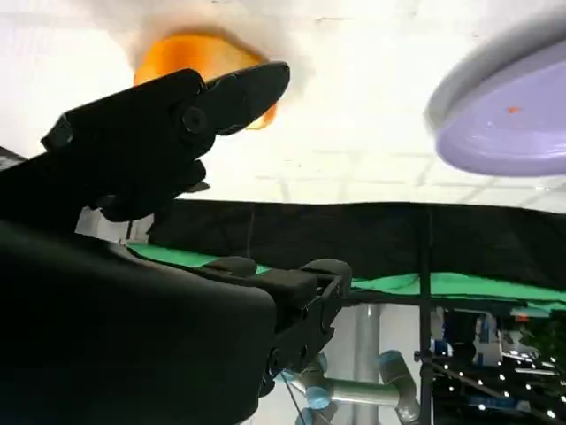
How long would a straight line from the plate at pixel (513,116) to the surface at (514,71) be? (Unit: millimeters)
Around 93 millimeters, point to point.
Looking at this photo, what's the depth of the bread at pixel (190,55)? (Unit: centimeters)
The depth is 22.6 centimeters.
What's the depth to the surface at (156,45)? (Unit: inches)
Around 9.1 inches.
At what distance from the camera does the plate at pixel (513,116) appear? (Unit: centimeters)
Depth: 28.6 centimeters.
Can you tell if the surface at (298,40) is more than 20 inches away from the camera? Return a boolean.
false
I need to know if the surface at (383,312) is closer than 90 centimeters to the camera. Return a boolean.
false
